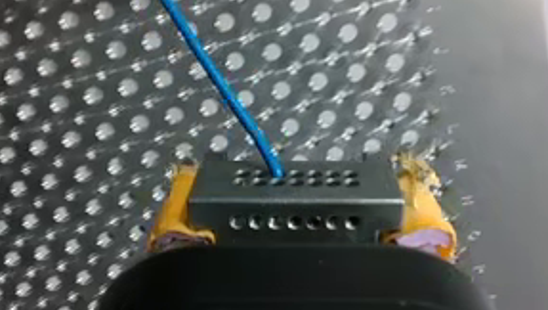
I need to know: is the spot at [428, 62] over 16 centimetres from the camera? yes
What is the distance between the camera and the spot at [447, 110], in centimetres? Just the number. 32.3
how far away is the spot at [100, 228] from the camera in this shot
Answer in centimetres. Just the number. 36.7
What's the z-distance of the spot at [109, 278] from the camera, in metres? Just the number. 0.374
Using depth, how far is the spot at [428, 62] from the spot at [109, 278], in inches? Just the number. 9.4
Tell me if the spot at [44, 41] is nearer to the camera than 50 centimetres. yes
